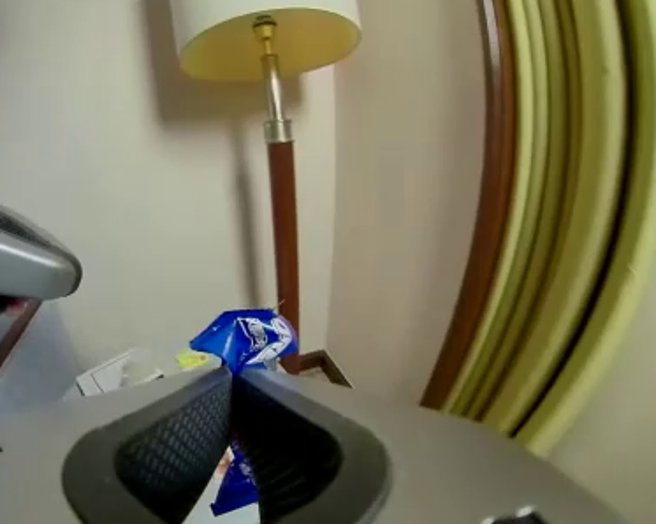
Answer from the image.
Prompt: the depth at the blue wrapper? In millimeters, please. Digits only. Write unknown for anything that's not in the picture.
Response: 105

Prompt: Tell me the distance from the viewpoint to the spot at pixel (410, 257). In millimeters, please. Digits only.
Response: 735

